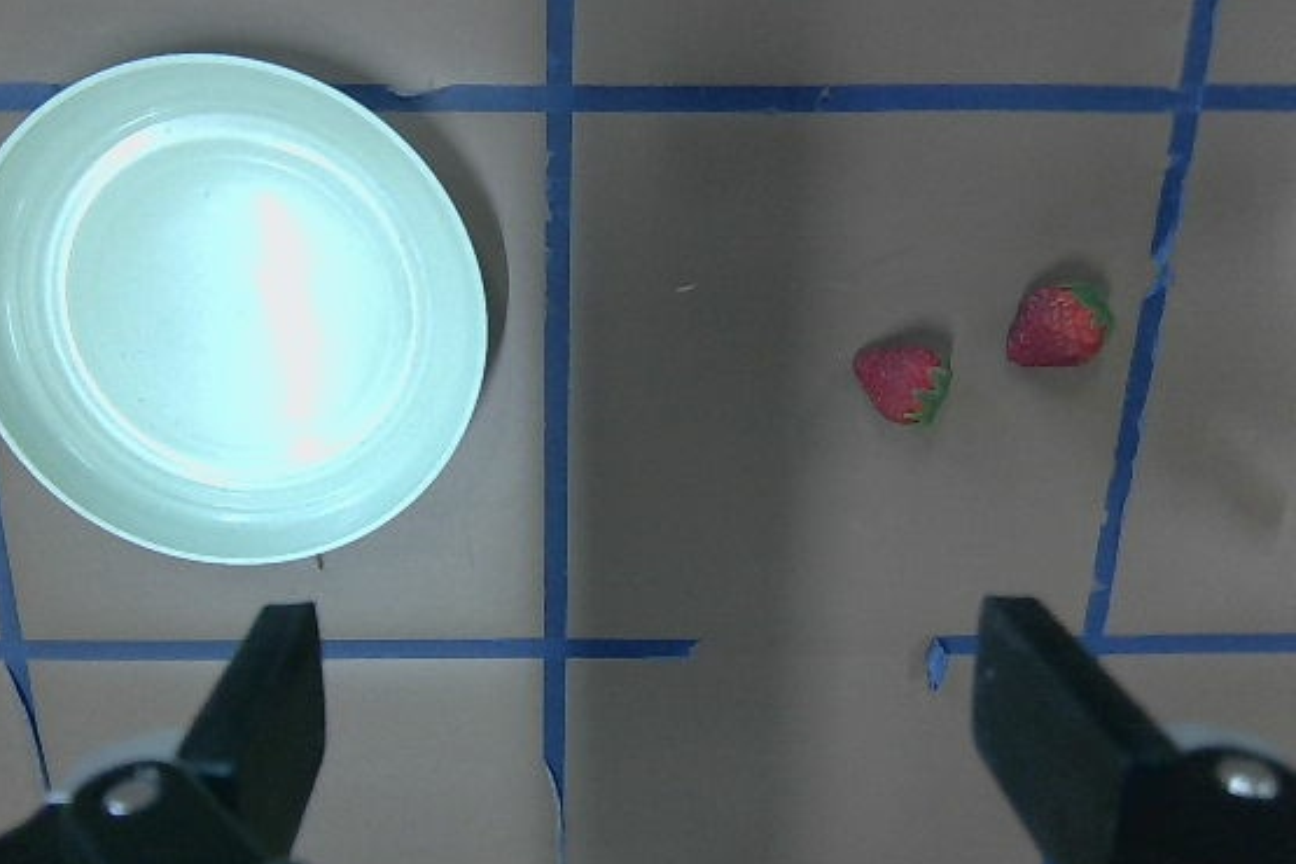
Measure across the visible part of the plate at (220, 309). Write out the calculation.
Real span ≈ 19.8 cm
Opposite edges: (223, 57), (223, 563)
Span in pixels = 563 - 57 = 506 px
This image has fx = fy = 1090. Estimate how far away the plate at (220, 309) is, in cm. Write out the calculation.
Depth = focal length · real span / span in pixels = 1090 · 19.8 / 506 = 42.7 cm
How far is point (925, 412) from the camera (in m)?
0.421
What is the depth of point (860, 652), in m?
0.486
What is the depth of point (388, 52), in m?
0.404
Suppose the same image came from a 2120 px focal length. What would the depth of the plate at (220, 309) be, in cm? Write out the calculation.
Depth = focal length · real span / span in pixels = 2120 · 19.8 / 506 = 83.0 cm
